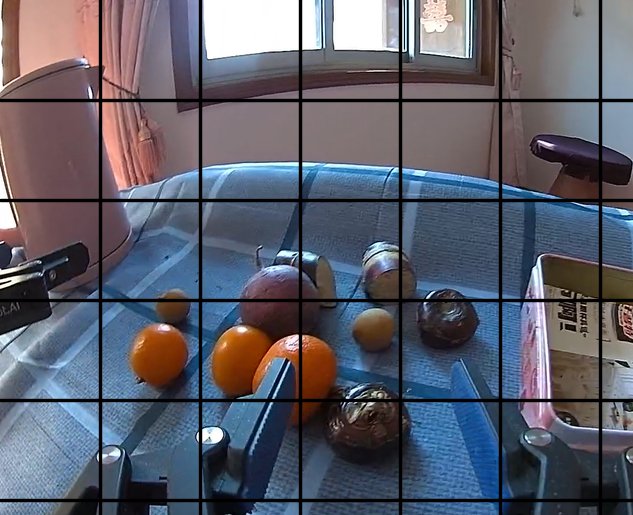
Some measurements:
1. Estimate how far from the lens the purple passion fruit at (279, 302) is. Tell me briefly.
I'd say 20.7 centimeters.
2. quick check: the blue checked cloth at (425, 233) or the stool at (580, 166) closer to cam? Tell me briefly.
The blue checked cloth, I think.
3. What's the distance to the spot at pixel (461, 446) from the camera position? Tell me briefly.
The depth is 15.1 centimeters.
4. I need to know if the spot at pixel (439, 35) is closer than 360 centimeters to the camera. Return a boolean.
true
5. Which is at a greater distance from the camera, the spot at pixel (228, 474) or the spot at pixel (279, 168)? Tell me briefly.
I'd go with the spot at pixel (279, 168).
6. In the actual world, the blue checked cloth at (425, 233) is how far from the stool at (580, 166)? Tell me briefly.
Around 171.8 centimeters, point to point.
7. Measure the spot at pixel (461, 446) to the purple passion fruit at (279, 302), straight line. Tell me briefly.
Close to 12.7 centimeters.
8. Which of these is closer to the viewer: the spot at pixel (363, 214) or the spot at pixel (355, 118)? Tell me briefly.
The spot at pixel (363, 214) is nearer.
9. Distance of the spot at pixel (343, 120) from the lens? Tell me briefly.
Depth: 138.5 centimeters.
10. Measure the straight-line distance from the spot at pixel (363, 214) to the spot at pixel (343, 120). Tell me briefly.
Just about 118.9 centimeters.
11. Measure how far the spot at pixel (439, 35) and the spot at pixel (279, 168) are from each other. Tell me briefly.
My estimate is 183.7 centimeters.
